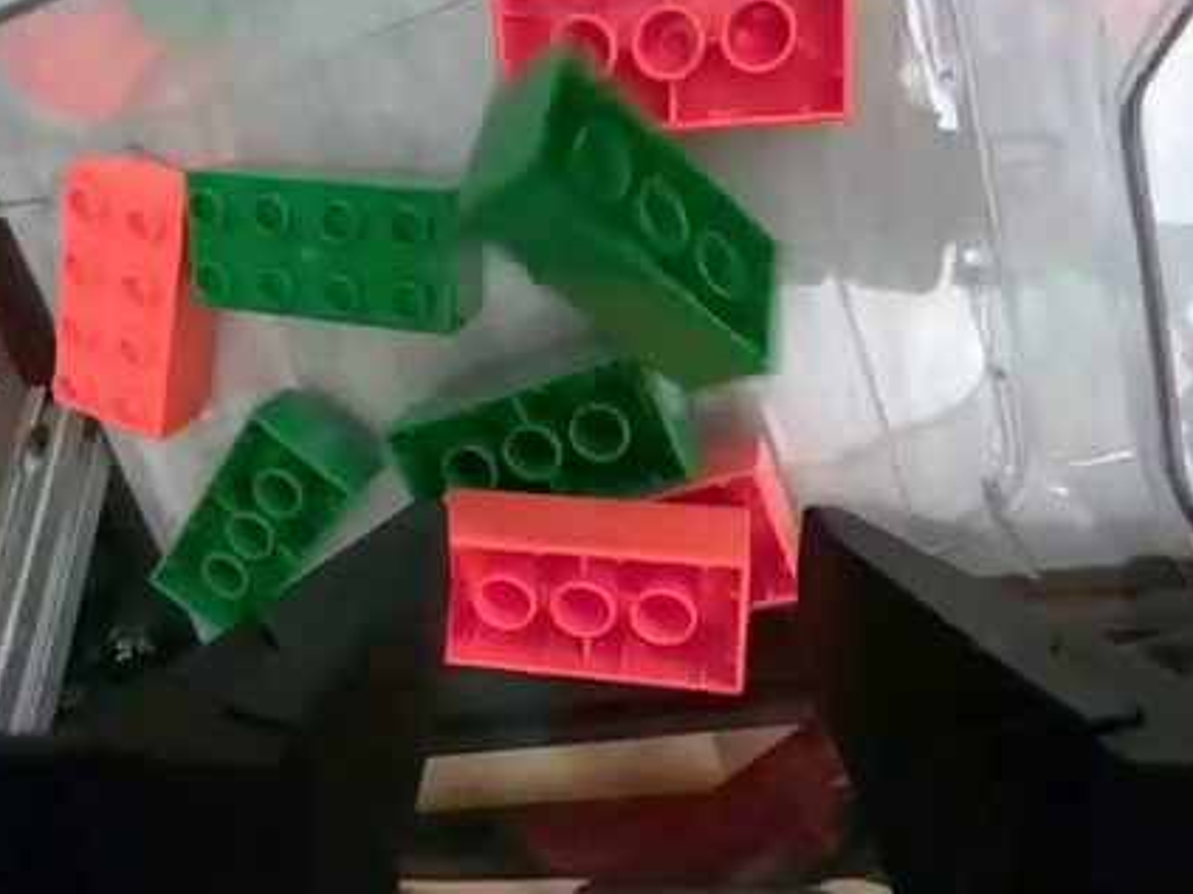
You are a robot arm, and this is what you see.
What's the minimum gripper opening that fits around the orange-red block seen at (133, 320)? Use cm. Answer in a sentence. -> To fit around the orange-red block seen at (133, 320), the fingers should spread 3.4 centimeters.
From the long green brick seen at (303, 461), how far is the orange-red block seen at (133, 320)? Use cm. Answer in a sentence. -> The actual distance between the long green brick seen at (303, 461) and the orange-red block seen at (133, 320) is close to 5.3 centimeters.
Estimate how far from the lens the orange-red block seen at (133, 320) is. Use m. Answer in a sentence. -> The camera sees the orange-red block seen at (133, 320) at a depth of 0.221 meters.
